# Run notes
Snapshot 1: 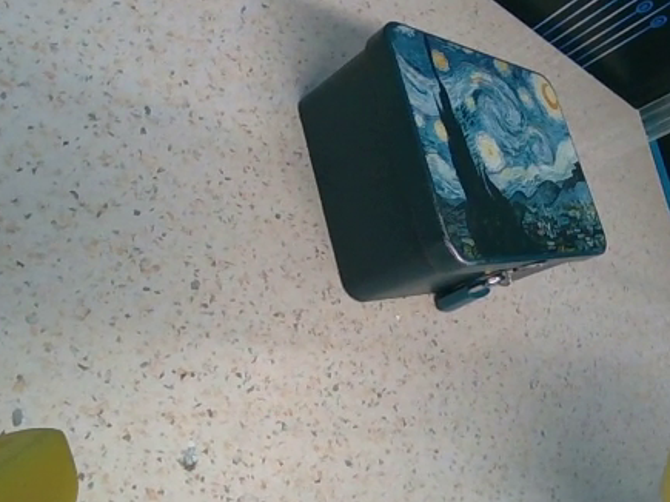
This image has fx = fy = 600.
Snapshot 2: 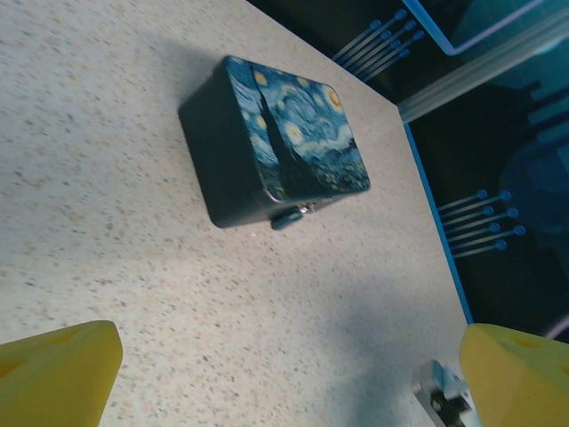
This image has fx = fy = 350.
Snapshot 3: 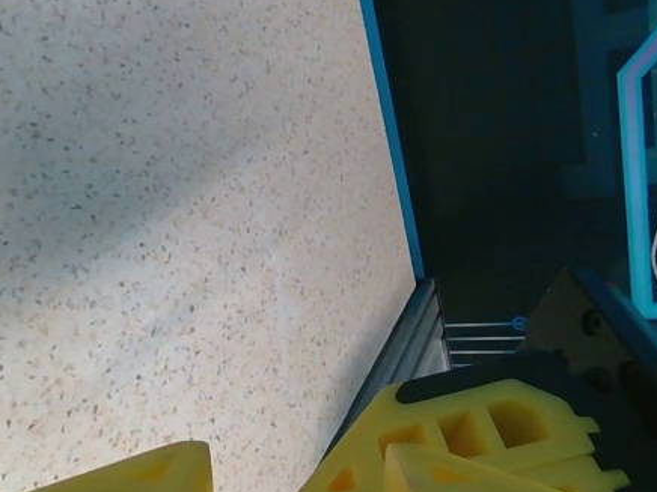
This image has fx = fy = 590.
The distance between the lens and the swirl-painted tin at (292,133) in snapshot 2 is 306 millimetres.
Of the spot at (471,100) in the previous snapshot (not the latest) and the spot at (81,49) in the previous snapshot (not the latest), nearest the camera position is the spot at (81,49) in the previous snapshot (not the latest).
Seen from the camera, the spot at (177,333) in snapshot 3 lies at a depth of 268 millimetres.
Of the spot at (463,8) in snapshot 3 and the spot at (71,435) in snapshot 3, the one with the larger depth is the spot at (463,8) in snapshot 3.
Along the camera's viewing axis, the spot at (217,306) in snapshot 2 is 279 millimetres out.
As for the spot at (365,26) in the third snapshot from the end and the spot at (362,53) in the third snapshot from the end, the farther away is the spot at (365,26) in the third snapshot from the end.
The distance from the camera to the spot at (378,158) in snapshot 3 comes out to 543 millimetres.
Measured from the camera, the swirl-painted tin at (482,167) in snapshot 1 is 306 millimetres away.
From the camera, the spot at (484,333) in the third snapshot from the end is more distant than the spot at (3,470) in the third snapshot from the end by 309 millimetres.
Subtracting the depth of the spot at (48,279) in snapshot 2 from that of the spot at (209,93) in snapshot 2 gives 82 millimetres.
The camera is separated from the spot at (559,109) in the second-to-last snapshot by 648 millimetres.
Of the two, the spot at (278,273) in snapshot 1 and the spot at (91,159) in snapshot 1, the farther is the spot at (278,273) in snapshot 1.
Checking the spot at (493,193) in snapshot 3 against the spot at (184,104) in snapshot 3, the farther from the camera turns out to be the spot at (493,193) in snapshot 3.
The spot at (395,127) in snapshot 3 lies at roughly 622 millimetres from the camera.
